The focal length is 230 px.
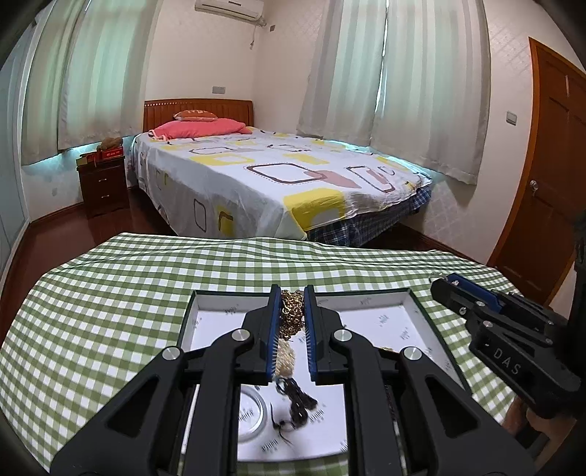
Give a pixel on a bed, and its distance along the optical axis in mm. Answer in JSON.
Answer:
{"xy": [275, 176], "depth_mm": 660}

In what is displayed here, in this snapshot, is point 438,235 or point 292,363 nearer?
point 292,363

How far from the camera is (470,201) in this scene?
123.3cm

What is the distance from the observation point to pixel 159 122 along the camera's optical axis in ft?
5.69

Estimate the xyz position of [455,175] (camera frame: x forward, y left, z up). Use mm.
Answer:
(1229, -1134, 428)

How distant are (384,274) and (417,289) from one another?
0.07 m

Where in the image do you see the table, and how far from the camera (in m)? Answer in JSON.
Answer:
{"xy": [110, 293], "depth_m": 0.269}

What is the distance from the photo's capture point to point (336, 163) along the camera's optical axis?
1044mm

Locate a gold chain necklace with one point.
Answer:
(291, 311)

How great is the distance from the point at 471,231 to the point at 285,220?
5.058 ft

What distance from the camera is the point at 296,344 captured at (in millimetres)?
260

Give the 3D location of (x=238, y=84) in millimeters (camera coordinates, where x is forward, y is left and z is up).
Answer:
(2221, 649, 1846)

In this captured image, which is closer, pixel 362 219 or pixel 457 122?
pixel 362 219

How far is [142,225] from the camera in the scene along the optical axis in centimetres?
138.4

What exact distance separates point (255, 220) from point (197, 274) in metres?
0.24

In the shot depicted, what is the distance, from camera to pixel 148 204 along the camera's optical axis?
1.70m

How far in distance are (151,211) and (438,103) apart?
2.33m

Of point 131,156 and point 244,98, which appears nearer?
point 131,156

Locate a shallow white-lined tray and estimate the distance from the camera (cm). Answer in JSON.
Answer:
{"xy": [370, 304], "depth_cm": 32.3}

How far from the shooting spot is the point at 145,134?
156.3cm

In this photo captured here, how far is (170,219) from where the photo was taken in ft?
3.42

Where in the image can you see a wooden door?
(549,183)
